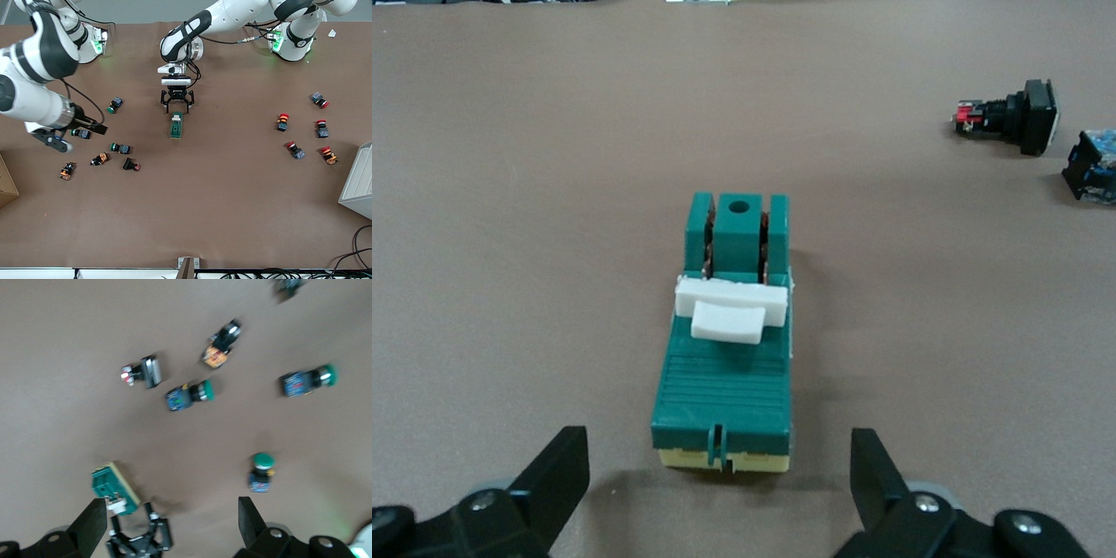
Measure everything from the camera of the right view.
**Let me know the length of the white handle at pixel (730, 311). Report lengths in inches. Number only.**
0.9

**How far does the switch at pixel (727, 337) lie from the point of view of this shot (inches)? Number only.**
5.6

